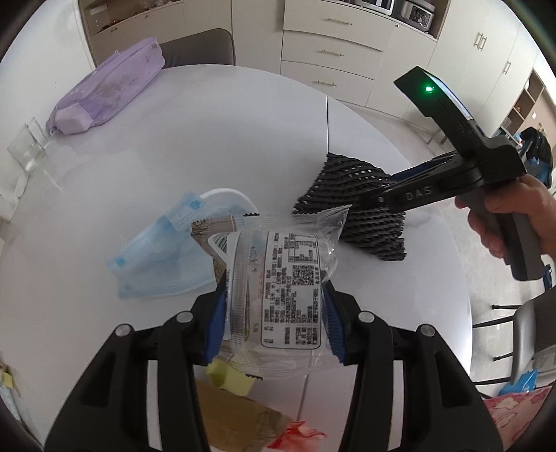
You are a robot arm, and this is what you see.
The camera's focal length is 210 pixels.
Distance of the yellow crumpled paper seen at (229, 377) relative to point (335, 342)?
104 mm.
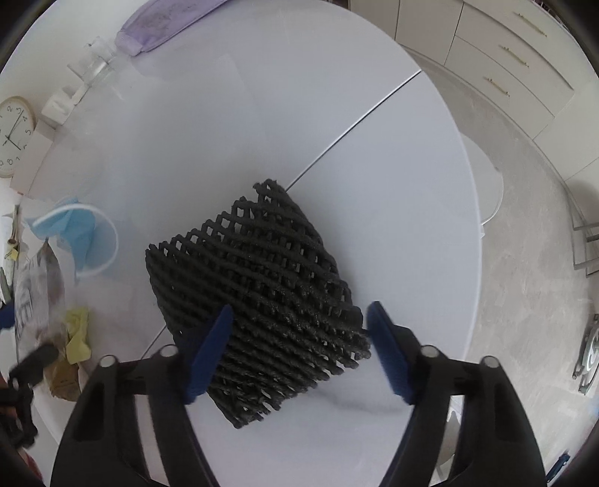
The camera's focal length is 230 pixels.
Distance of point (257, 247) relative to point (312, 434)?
127 mm.
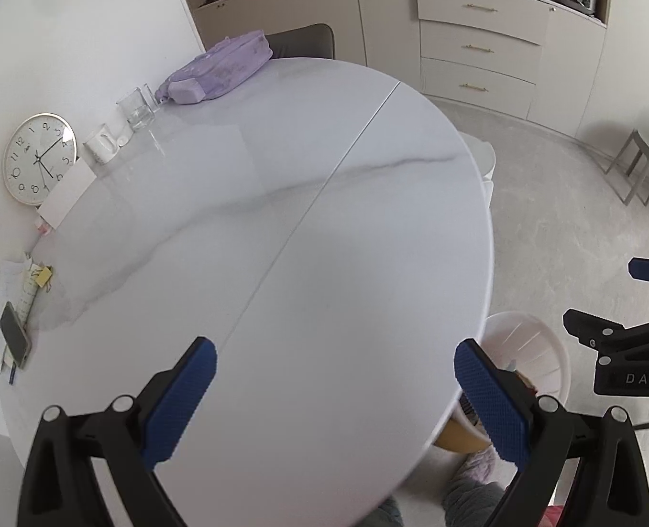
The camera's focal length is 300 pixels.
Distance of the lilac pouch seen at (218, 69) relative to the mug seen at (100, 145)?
375 mm.
